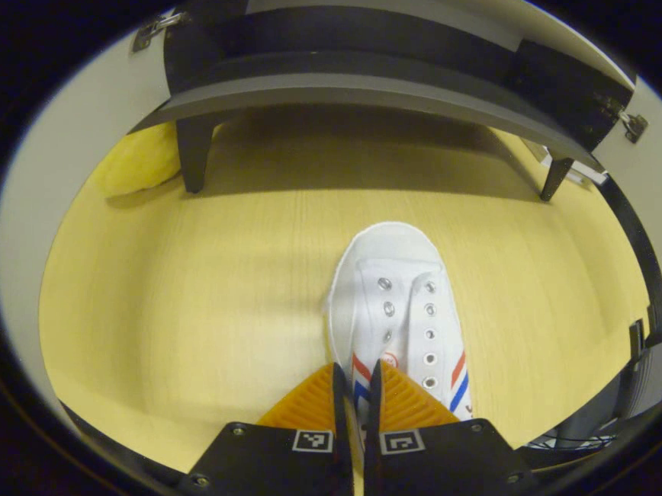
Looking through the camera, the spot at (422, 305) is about 14 cm away.
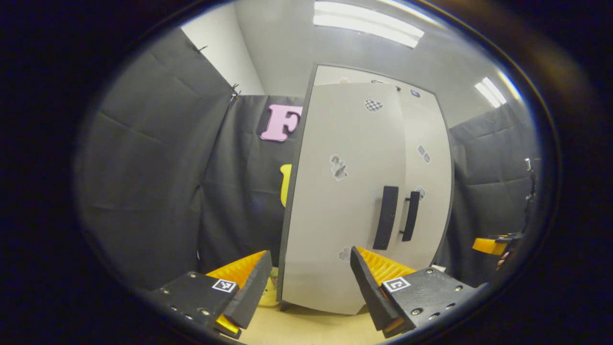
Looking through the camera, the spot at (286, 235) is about 21 cm away.
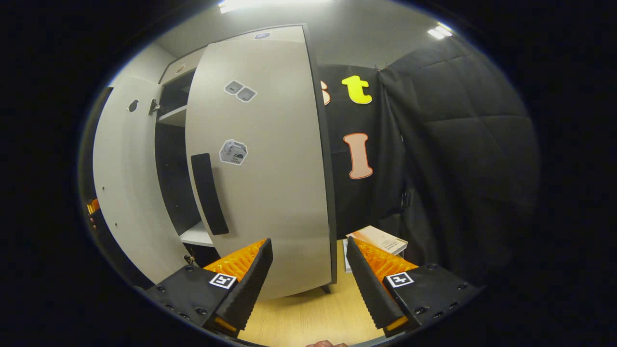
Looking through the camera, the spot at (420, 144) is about 67 cm away.
